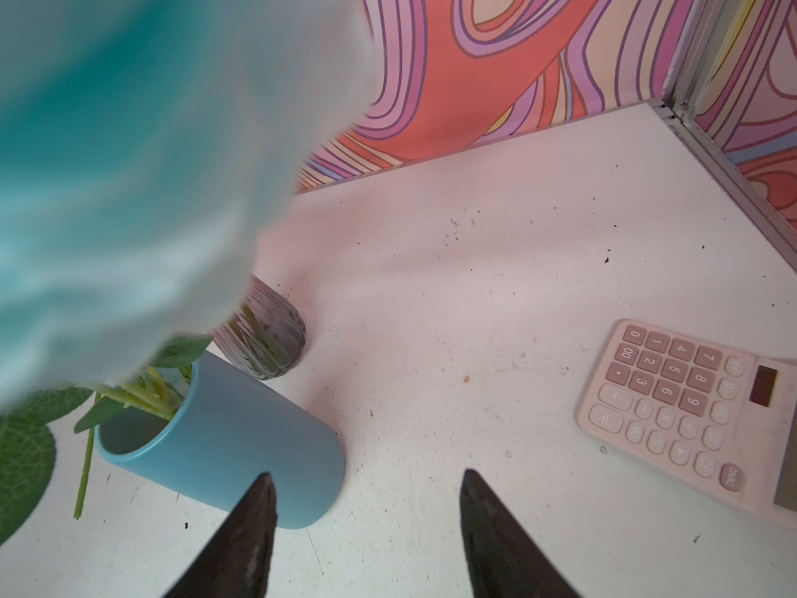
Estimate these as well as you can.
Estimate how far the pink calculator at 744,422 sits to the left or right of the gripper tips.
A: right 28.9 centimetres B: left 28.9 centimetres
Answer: A
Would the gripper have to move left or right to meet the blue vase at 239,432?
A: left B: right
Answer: A
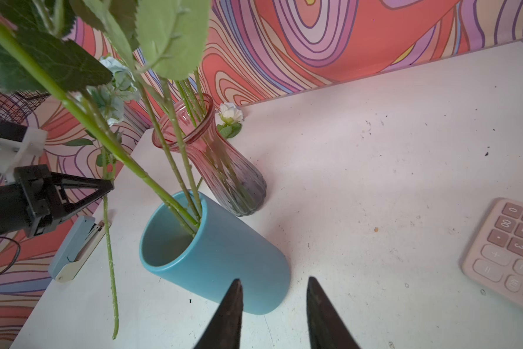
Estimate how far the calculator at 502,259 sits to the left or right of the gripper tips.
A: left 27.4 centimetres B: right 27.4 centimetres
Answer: B
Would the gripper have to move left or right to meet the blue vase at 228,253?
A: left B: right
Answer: A
